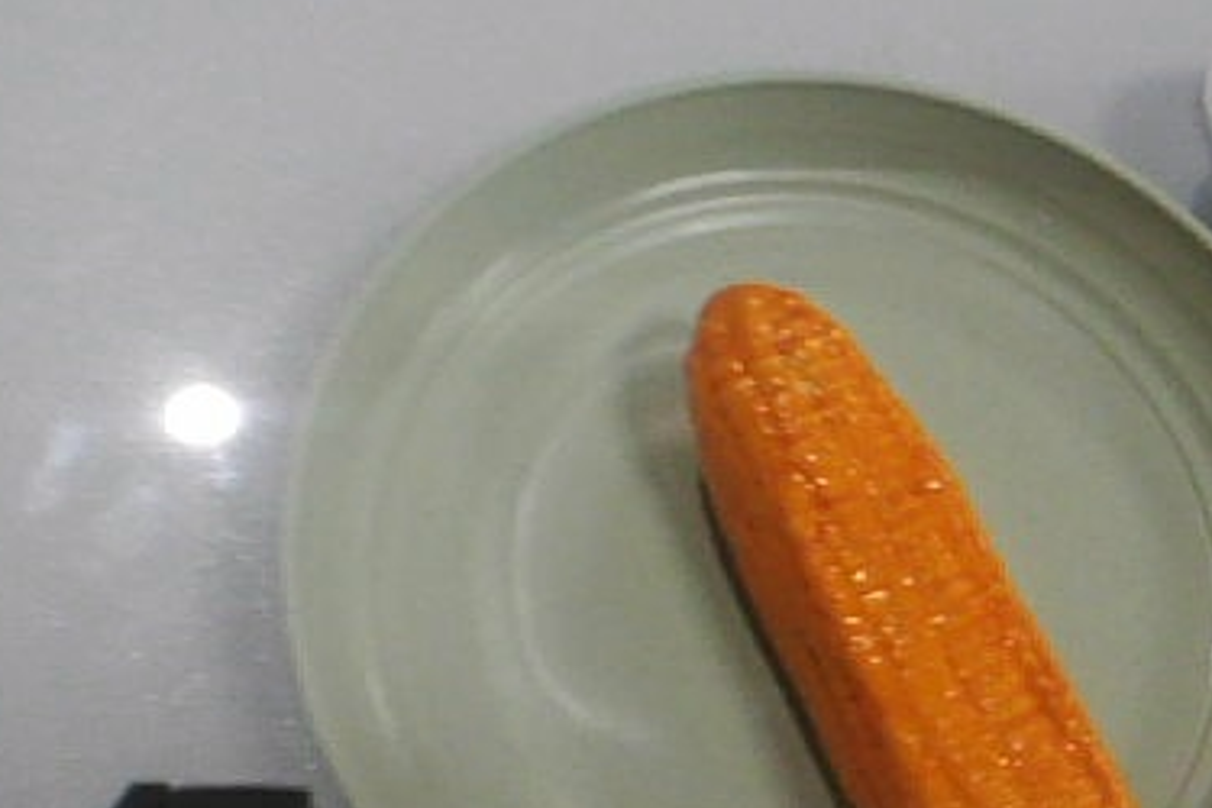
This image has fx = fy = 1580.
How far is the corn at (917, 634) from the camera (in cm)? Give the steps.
Real span ≈ 4.2 cm
Opposite edges: (793, 700), (1016, 583)
Span in the image = √((1016 - 793)² + (700 - 583)²) = 252 px
Distance = focal length · real span / span in the image = 1580 · 4.2 / 252 = 26.3 cm
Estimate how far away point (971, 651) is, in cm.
25.7
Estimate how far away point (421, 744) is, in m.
0.274
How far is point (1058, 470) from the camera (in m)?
0.317
